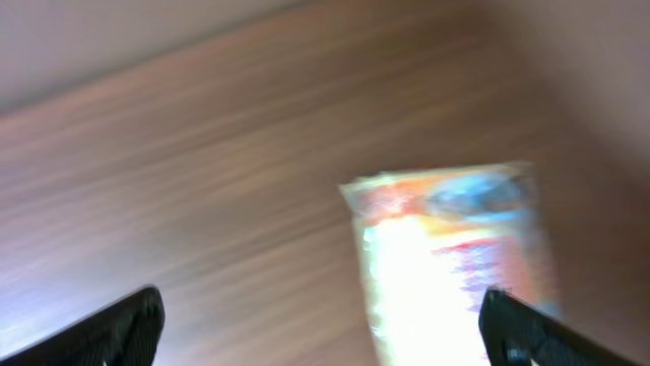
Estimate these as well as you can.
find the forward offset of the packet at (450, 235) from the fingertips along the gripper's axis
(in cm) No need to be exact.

17 centimeters

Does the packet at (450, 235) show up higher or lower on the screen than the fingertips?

higher

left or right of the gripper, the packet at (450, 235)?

right

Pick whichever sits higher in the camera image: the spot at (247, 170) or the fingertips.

the spot at (247, 170)

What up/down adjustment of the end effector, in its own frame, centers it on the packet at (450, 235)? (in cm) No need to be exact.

down: 9 centimeters

